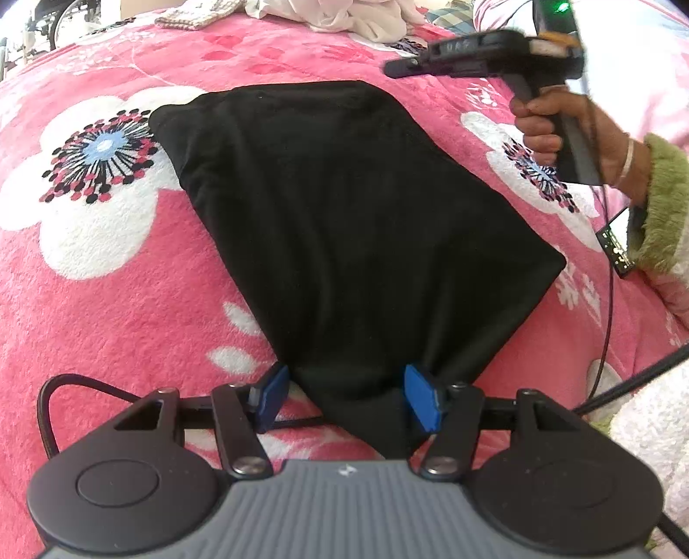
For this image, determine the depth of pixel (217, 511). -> Roughly 45 mm.
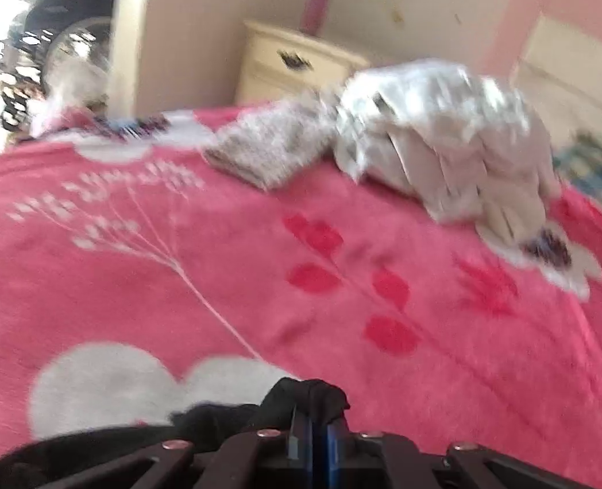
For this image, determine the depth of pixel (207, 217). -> Roughly 441 mm.
